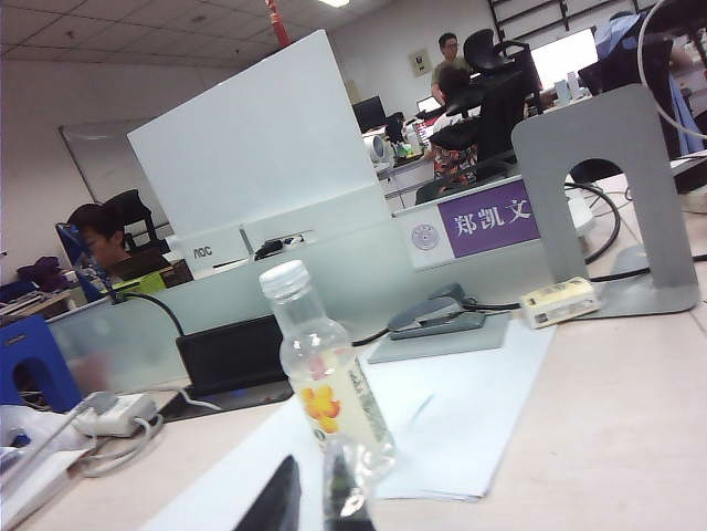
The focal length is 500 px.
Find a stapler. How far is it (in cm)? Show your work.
Location: (440, 314)
Opposite edges: (432, 293), (438, 333)
Apparent size = √((438 - 432)² + (333 - 293)²) = 40 px
Real size ≈ 5.5 cm
Depth = focal length · real size / apparent size = 500 · 5.5 / 40 = 68.8 cm
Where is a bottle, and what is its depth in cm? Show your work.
Location: (317, 356)
Opposite edges: (279, 265), (352, 437)
Apparent size = √((352 - 279)² + (437 - 265)²) = 187 px
Real size ≈ 15.8 cm
Depth = focal length · real size / apparent size = 500 · 15.8 / 187 = 42.2 cm
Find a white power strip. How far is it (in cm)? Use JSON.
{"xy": [114, 423], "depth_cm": 71.4}
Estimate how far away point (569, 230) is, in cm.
60.9
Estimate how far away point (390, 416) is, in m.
0.531
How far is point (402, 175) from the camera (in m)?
3.702
